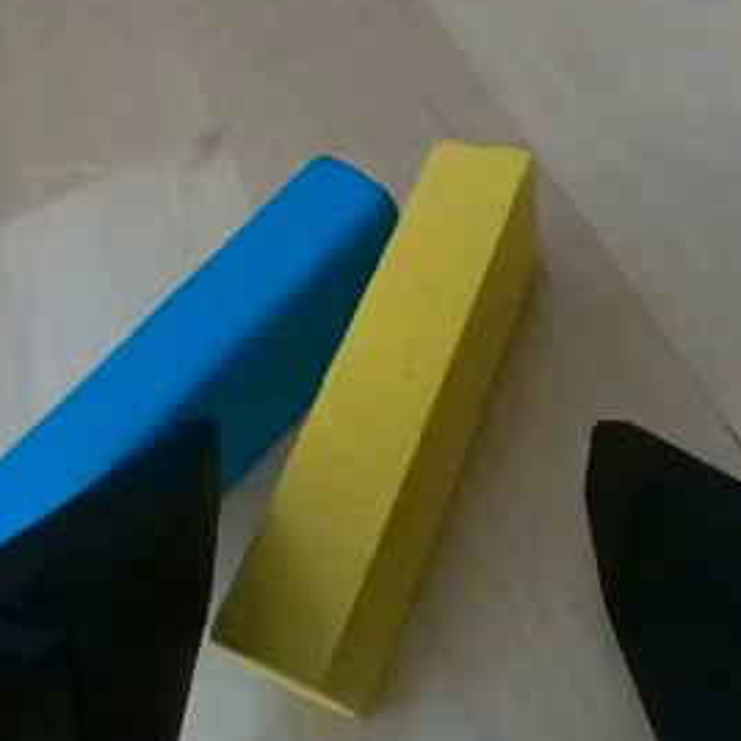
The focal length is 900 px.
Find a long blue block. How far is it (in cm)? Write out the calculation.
Location: (222, 360)
Endpoints: (124, 343), (244, 469)
Size in pixels = √((244 − 124)² + (469 − 343)²) = 174 px
Real size ≈ 2.4 cm
Depth = focal length × real size ÷ size in pixels = 900 × 2.4 ÷ 174 = 12.4 cm
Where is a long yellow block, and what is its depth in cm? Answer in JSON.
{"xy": [316, 609], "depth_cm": 9.4}
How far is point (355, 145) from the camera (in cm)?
16.0
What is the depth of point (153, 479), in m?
0.086
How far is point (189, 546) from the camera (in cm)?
8.8
